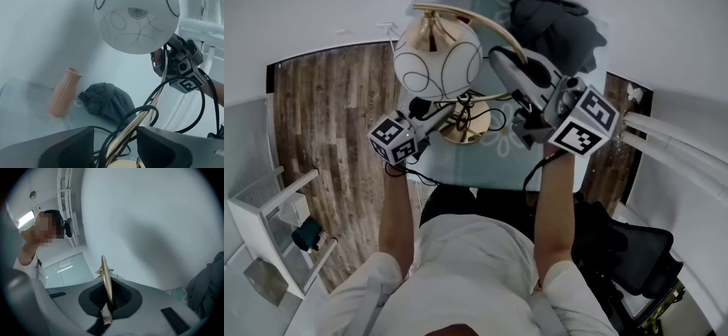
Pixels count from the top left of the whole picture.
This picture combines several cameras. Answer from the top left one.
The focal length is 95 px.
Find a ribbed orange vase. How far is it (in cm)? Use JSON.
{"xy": [64, 92], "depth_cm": 20.6}
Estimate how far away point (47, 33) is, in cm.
27.3
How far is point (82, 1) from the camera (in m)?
0.302
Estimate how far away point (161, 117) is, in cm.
105.3
